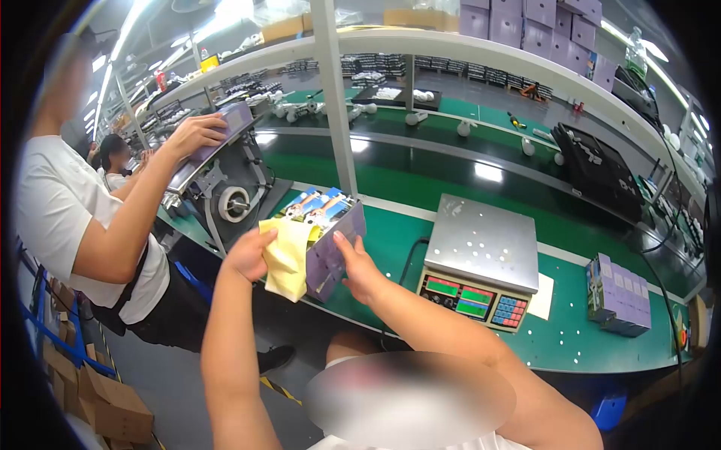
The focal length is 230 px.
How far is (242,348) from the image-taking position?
29.6 cm

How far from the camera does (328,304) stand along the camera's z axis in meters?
0.514

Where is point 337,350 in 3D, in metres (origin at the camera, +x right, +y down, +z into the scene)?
(-0.097, 0.363, 0.656)

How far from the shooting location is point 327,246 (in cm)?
42.6

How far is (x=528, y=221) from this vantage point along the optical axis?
0.497m

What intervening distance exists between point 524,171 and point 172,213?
5.017ft

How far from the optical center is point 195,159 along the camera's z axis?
0.420 m

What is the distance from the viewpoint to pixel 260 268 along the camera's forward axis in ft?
1.296

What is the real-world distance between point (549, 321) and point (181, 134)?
95.1 cm

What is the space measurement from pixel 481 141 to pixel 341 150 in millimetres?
761

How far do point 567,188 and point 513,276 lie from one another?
0.655 metres

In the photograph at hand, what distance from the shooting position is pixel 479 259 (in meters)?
0.450

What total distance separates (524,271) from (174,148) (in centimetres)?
80.4

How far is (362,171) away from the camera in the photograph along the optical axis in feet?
4.613

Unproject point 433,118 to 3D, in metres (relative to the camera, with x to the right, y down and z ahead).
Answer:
(0.332, -0.598, 1.051)

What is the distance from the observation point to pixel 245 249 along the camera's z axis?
366 millimetres

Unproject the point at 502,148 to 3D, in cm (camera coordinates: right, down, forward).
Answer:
(64.2, -41.4, 92.6)

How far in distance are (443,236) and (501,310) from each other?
0.215 metres
